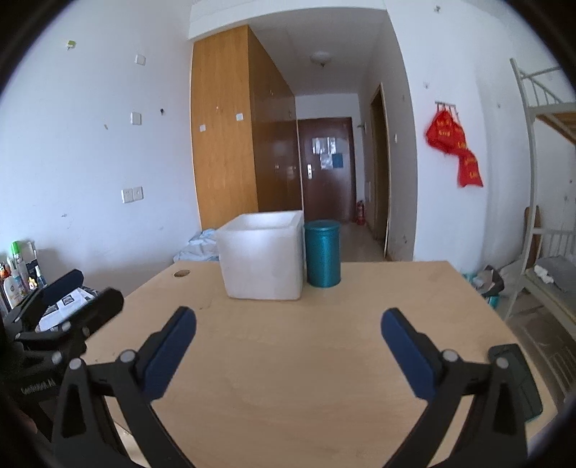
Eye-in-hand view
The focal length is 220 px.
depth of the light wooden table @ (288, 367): 0.296 m
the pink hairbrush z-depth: not in view
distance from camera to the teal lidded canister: 0.497 m
